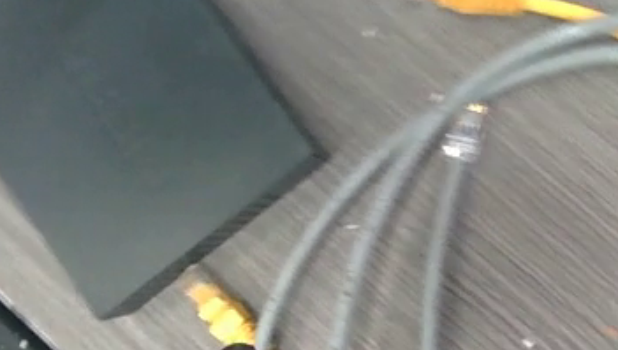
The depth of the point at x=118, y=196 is 28 cm.
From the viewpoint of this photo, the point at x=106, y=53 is 29 cm away.
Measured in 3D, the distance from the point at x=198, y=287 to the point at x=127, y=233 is 3 cm.
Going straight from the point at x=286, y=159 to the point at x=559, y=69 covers 10 cm.
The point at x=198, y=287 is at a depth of 29 cm.
